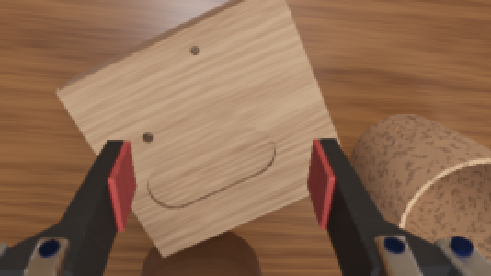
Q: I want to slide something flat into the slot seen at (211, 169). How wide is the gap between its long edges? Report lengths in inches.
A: 1.2
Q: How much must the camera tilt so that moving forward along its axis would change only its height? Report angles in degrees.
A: 24
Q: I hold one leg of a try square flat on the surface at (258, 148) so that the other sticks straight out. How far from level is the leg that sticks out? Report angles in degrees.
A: 90
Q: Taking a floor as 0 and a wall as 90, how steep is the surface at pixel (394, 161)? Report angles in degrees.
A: 88
